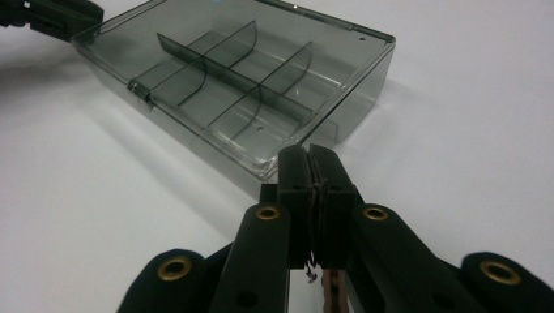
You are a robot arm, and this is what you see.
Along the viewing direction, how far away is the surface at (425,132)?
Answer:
18.9 cm.
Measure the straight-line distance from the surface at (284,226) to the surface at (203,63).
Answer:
18.3 cm.
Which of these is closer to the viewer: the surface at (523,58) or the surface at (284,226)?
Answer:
The surface at (284,226).
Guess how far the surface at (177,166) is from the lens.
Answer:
18.9 cm.
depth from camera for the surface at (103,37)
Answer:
20.6 cm.
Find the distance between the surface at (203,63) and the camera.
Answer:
21.7 cm.
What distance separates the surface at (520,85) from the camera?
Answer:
20.8 cm.
